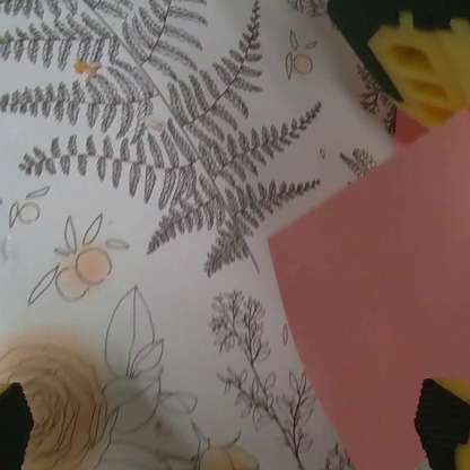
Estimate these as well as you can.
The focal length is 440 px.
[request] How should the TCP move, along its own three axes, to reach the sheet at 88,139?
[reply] left: 0.041 metres, up: 0.041 metres, forward: 0.068 metres
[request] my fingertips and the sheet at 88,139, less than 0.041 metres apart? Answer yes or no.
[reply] no
